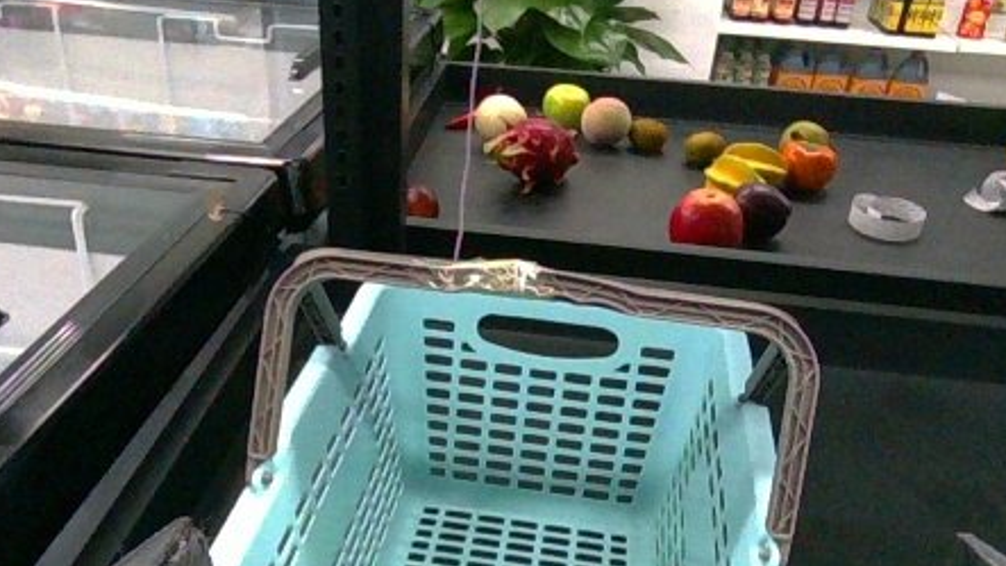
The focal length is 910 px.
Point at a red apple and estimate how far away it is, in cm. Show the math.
Position in the image: (705, 217)
Edge pixels: (671, 217), (741, 217)
Span in the image = 741 - 671 = 70 px
Real span ≈ 9.0 cm
Depth = focal length · real span / span in the image = 910 · 9.0 / 70 = 117.0 cm
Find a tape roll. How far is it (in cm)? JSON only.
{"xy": [882, 217], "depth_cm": 131.2}
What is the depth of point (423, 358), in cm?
71.4
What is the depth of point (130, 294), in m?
0.734
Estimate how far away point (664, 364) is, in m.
0.692
